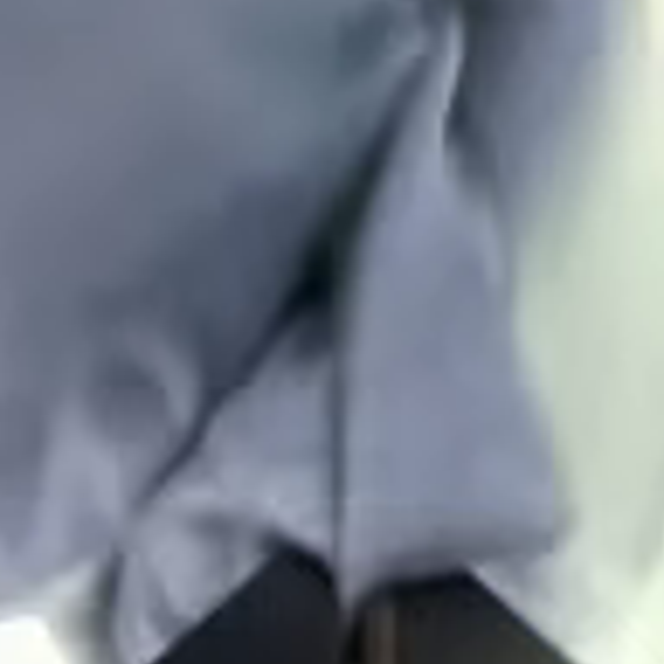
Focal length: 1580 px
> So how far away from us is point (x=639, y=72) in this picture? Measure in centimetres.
Approximately 31.5 centimetres.
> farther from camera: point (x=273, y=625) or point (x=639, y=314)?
I think point (x=639, y=314).
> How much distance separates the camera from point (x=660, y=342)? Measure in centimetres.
I'd estimate 32.4 centimetres.
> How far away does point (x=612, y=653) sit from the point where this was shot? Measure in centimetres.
It's 34.4 centimetres away.
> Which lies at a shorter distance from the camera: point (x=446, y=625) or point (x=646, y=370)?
point (x=446, y=625)
